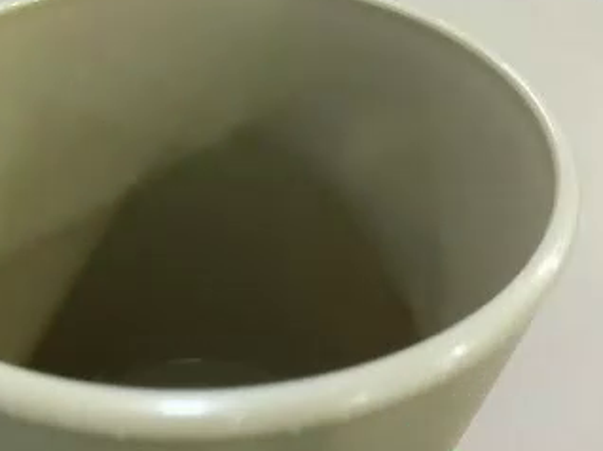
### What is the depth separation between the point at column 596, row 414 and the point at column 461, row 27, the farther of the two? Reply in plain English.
by 20.6cm

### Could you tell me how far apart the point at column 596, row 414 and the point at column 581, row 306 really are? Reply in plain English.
Roughly 5.2cm in a straight line.

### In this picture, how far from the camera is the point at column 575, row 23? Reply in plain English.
The point at column 575, row 23 sits about 46.6cm away.

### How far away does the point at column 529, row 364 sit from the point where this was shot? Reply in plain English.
About 24.9cm.

